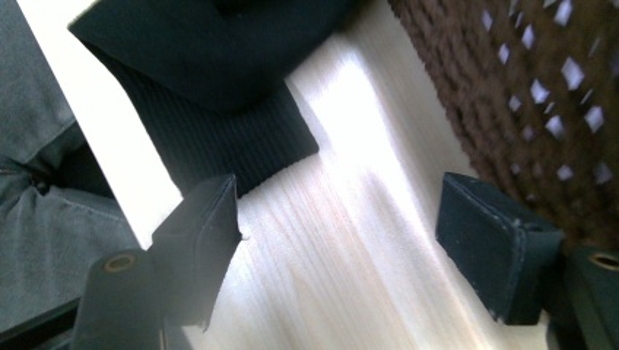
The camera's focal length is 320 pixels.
Find the distance between the surface at (491, 104) and the camera.
(1) 41.6 centimeters
(2) 21.4 centimeters
(3) 11.0 centimeters
-> 3
Seen from the camera, which is farther off, the black cloth at (221, 95) or the basket weave at (513, 88)?
(1) the basket weave
(2) the black cloth
-> 2
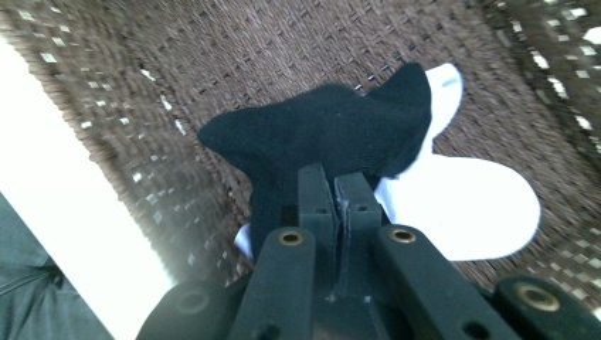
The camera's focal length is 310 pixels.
Find the distance between the white sock at (467, 201) and the camera.
(1) 11.5 centimeters
(2) 16.3 centimeters
(3) 23.0 centimeters
-> 3
Seen from the camera, which is farther off, the surface at (583, 80) or the surface at (547, 231)?
(1) the surface at (583, 80)
(2) the surface at (547, 231)
-> 2
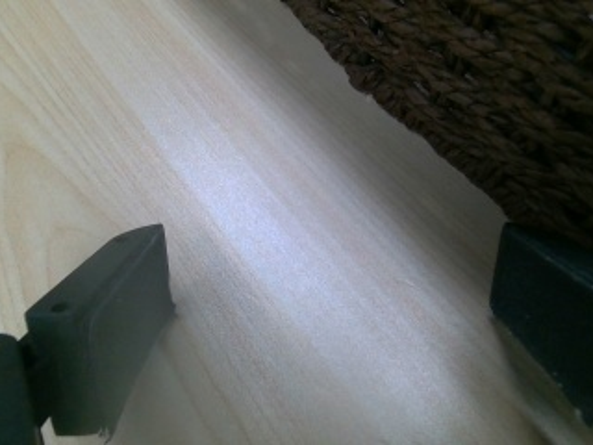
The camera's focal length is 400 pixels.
Find the distance between the basket wall at (553, 102) and the camera.
(1) 8.3 centimeters
(2) 17.6 centimeters
(3) 1.8 centimeters
(4) 3.9 centimeters
-> 1
Seen from the camera, which is farther off, the surface at (390, 314) or the surface at (45, 165)?
(1) the surface at (45, 165)
(2) the surface at (390, 314)
-> 1
